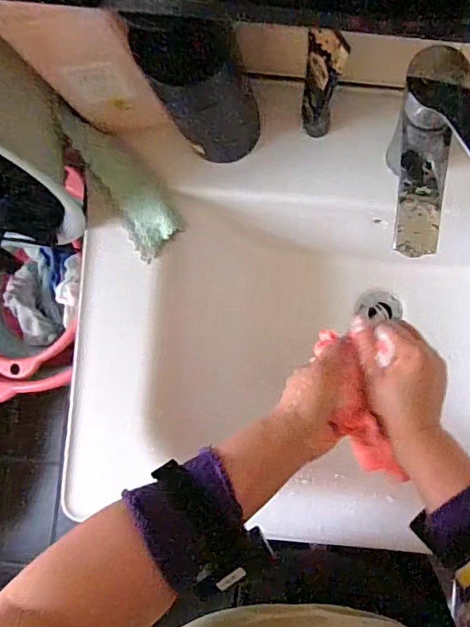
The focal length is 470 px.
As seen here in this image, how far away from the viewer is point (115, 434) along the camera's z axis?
22.47 inches

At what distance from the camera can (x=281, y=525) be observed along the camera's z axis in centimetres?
49.9

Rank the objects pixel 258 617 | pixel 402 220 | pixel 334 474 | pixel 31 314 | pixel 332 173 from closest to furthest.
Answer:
pixel 258 617 < pixel 402 220 < pixel 334 474 < pixel 332 173 < pixel 31 314

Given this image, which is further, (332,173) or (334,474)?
(332,173)

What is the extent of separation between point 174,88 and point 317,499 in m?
0.437

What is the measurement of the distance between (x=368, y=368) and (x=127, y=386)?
0.949ft

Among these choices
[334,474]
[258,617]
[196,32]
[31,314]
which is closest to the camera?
[258,617]

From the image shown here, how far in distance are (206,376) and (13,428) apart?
1.395 meters

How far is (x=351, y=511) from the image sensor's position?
0.500m

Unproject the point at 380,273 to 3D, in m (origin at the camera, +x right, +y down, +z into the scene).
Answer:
(0.213, -0.055, 0.659)

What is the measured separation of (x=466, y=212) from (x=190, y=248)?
358 millimetres

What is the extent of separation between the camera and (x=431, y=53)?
1.201 ft

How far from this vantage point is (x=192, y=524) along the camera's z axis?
379 millimetres

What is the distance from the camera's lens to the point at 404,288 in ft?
2.140

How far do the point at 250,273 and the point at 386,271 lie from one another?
7.62 inches

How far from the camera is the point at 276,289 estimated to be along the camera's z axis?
0.658 meters

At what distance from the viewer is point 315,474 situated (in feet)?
1.693

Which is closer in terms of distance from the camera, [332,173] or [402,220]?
[402,220]

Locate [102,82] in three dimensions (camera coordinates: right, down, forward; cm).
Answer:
(-11.1, -20.4, 49.0)

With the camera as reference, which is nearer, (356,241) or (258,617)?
(258,617)

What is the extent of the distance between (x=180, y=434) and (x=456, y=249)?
1.446ft

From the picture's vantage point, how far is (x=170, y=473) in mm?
381

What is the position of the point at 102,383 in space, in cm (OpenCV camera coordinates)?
(-14.3, 8.5, 57.3)
